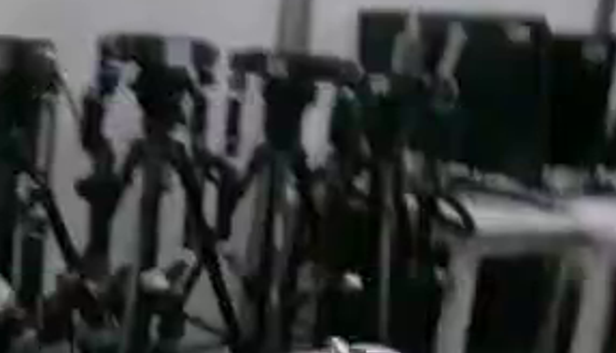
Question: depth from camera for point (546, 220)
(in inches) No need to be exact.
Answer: 66

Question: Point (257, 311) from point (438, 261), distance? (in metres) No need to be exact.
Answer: 0.41

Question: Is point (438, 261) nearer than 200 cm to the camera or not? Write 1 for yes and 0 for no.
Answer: 1

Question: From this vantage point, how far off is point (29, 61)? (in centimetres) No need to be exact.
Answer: 90

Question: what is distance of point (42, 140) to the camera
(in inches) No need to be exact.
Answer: 35

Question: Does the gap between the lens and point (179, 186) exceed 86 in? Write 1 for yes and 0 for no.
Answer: 0

